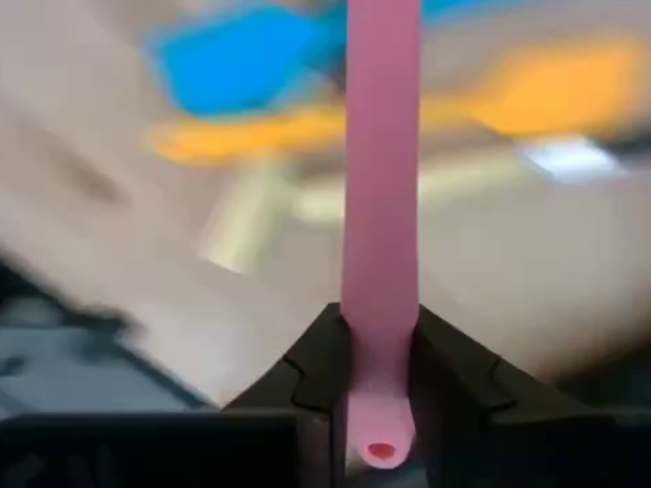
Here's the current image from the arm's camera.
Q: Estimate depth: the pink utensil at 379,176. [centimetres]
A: 9.1 centimetres
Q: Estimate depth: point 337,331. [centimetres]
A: 8.7 centimetres
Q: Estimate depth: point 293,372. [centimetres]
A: 7.0 centimetres
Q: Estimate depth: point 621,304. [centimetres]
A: 24.5 centimetres
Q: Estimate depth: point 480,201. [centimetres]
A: 22.2 centimetres
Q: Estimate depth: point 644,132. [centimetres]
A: 19.8 centimetres
